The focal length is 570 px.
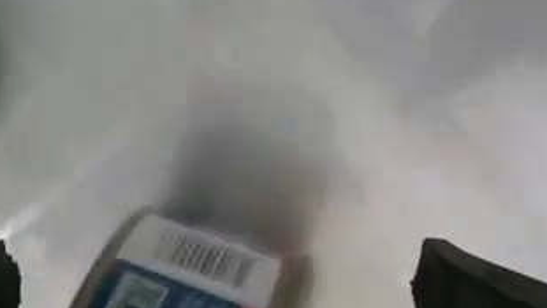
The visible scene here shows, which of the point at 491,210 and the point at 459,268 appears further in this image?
the point at 491,210

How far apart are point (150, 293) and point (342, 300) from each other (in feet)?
0.24

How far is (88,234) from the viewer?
175 mm

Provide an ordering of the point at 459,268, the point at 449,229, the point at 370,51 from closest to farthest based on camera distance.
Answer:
1. the point at 459,268
2. the point at 370,51
3. the point at 449,229

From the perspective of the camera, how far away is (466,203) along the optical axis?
0.15 m

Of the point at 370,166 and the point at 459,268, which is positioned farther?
the point at 370,166

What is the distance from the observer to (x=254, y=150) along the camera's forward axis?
0.15 metres

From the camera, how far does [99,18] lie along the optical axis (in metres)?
0.14

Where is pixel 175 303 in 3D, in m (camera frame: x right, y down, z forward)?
(-0.020, 0.030, 0.113)

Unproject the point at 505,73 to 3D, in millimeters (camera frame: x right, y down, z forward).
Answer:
(47, -17, 131)

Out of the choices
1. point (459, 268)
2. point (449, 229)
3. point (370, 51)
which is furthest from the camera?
point (449, 229)

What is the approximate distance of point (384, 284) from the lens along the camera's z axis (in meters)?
0.17

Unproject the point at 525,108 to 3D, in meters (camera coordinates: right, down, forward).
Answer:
(0.052, -0.010, 0.134)

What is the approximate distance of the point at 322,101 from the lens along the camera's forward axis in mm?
139

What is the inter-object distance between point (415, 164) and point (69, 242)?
108mm

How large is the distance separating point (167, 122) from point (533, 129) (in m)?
0.08

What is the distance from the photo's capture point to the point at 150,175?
158 millimetres

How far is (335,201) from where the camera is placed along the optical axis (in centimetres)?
15.4

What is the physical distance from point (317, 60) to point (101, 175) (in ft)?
0.23

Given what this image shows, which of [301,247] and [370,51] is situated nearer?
[370,51]

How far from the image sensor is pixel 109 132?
15.3 cm

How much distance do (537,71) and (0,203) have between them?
0.499 ft

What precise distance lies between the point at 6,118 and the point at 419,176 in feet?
0.37
